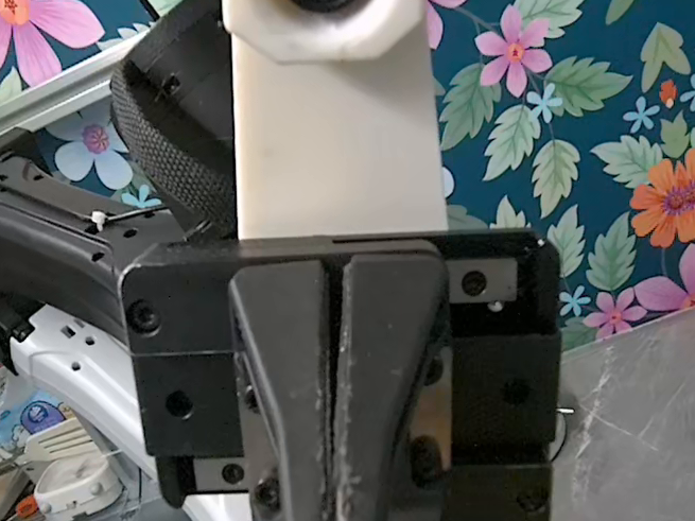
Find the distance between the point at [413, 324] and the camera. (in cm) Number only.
14.1

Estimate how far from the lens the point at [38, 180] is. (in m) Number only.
0.389

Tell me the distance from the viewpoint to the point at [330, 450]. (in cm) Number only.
11.4

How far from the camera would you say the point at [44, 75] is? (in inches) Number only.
25.8

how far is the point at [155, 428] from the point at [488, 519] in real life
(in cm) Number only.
8.4

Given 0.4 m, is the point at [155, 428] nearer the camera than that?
yes

